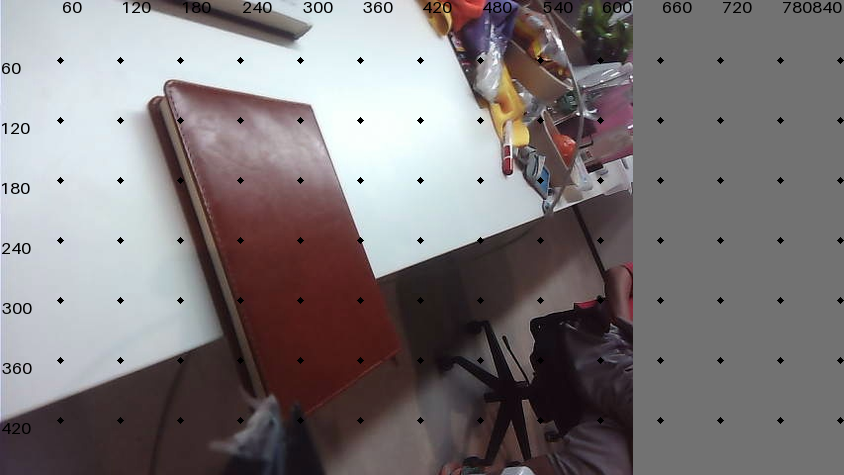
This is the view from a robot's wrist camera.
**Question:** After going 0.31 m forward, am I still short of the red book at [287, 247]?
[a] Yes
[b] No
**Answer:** b

